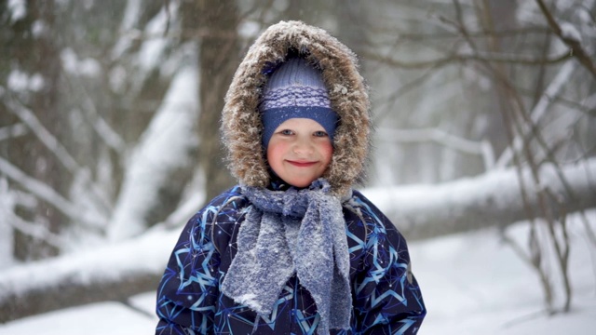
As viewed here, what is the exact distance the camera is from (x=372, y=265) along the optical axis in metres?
1.59

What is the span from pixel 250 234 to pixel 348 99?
519 millimetres

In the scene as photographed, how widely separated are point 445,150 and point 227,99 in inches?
691

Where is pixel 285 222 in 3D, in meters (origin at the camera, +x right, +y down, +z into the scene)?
(-0.04, 0.17, 1.63)

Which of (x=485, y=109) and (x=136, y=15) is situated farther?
(x=485, y=109)

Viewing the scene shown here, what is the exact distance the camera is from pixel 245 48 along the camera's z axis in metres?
3.01

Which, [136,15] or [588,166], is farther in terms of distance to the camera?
[136,15]

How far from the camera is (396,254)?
1.64m

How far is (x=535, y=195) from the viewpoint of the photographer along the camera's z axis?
390cm

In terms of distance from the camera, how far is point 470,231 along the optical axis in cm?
417

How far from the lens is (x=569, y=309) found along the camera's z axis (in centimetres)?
312

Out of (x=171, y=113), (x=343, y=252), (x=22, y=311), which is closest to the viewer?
(x=343, y=252)

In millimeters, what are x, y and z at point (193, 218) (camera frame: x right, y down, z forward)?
(-346, 168, 1737)

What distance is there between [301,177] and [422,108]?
16.1m

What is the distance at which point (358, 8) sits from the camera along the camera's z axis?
705 centimetres

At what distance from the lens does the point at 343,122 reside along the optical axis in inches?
65.7

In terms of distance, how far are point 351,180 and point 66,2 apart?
6265 mm

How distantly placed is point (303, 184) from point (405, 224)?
8.25 ft

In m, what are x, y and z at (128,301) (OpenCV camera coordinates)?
(-1.09, 0.86, 3.38)

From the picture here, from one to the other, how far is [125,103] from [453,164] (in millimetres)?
10773

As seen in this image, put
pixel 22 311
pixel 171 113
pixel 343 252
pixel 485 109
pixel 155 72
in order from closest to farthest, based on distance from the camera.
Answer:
pixel 343 252
pixel 22 311
pixel 171 113
pixel 155 72
pixel 485 109

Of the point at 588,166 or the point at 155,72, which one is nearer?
the point at 588,166

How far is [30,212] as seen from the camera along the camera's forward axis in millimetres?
8547
